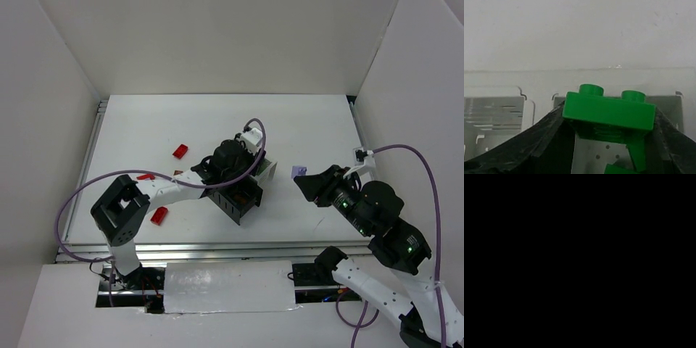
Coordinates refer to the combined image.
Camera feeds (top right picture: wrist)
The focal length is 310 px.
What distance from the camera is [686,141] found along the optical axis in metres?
0.09

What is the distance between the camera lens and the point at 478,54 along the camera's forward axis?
13.93 inches

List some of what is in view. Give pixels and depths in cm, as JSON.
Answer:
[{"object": "green brick", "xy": [607, 109], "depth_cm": 11.2}, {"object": "white container", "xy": [686, 114], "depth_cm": 17.1}]

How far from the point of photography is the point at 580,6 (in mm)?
360

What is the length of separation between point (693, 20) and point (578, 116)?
270 millimetres

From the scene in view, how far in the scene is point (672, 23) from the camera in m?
0.34

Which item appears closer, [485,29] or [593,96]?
[593,96]

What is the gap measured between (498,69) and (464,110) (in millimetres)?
134

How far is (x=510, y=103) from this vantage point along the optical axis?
19.9cm

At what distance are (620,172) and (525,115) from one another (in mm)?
94

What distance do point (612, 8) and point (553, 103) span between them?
20.2 centimetres

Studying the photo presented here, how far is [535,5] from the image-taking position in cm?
36.8

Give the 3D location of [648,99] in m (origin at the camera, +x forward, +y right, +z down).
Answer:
(0.183, 0.041, 0.008)

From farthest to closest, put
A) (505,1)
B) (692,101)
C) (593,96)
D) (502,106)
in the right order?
1. (505,1)
2. (502,106)
3. (692,101)
4. (593,96)

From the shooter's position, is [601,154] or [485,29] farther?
[485,29]

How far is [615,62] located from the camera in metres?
0.33

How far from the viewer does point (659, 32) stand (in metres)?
0.34

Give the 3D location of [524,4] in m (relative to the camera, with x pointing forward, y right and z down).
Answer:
(0.370, -0.064, -0.096)
